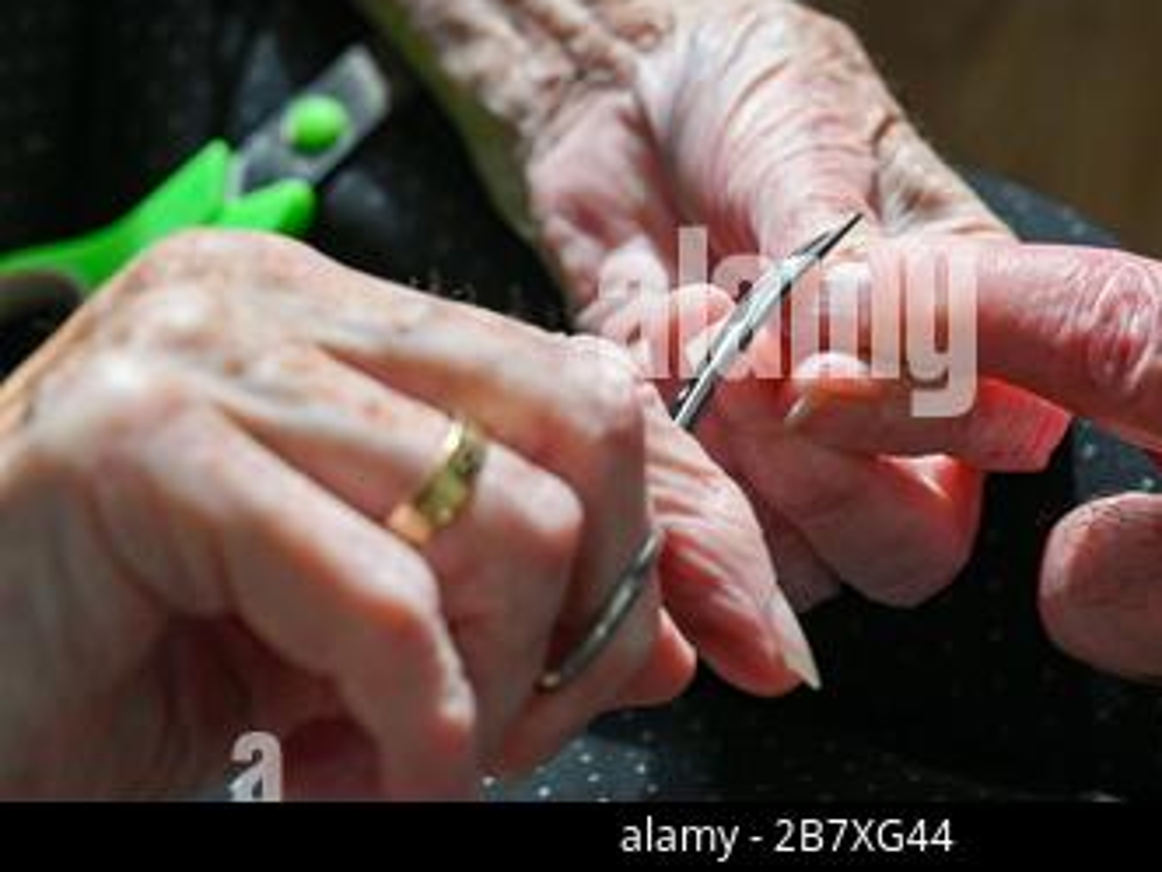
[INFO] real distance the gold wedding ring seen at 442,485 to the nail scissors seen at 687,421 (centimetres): 10.0
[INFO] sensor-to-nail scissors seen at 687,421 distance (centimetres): 57.1
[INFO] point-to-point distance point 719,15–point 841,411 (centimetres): 13.6
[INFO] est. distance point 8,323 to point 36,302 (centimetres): 0.7
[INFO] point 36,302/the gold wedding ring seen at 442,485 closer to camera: gold wedding ring seen at 442,485
